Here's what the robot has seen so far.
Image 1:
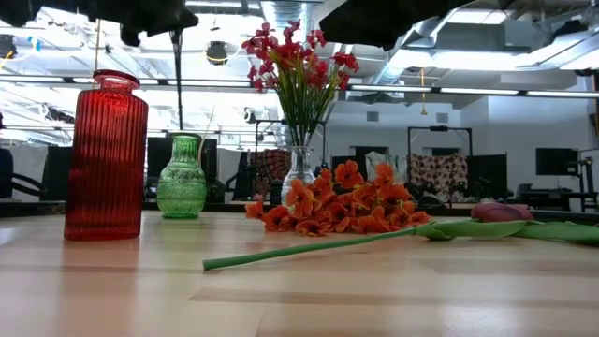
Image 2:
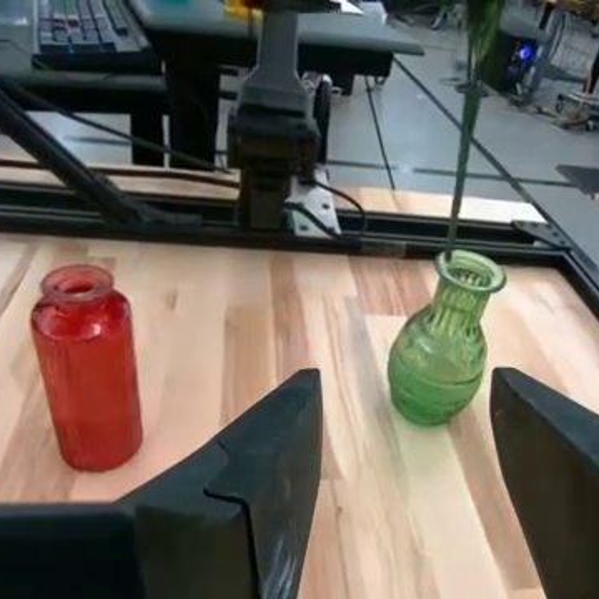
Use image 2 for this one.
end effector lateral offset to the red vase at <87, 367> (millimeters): left: 159
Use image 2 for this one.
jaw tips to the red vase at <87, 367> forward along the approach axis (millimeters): 165
